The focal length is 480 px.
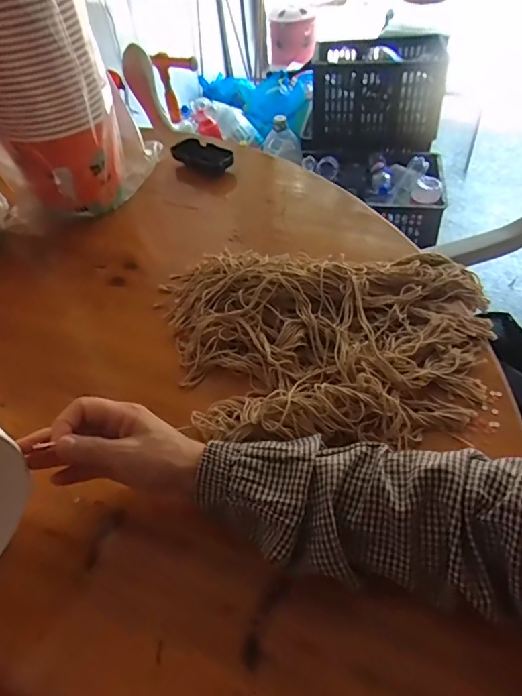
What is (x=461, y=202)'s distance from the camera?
2.034 m

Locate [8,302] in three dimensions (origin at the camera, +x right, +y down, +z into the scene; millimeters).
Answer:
(-330, -60, 631)

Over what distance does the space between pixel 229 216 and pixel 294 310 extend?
0.238 metres

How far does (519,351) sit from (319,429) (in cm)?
64.5

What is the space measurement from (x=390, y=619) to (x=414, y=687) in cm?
4.1

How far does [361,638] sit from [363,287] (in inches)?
12.89

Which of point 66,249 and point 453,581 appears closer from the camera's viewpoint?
point 453,581

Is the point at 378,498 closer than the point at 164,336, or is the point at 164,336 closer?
the point at 378,498

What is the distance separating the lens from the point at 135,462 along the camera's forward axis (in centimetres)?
35.9

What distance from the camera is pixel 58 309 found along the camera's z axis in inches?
24.03

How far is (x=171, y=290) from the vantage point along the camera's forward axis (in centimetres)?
58.7

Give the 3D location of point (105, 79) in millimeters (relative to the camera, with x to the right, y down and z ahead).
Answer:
(-200, -345, 621)

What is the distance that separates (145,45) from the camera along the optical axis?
216.3 cm

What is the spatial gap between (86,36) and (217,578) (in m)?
0.601

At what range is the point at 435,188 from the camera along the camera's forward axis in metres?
1.470

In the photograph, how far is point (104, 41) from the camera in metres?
1.832

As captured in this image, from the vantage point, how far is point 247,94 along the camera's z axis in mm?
2269

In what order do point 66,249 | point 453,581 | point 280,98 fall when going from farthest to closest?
point 280,98
point 66,249
point 453,581

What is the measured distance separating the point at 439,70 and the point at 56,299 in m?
1.501

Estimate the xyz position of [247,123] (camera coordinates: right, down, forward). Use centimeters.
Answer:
(-5.9, -96.9, 208.8)

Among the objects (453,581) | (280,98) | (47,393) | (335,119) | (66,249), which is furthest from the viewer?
(280,98)

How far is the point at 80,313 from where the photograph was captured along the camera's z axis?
597 mm

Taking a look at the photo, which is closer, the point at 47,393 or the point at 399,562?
the point at 399,562
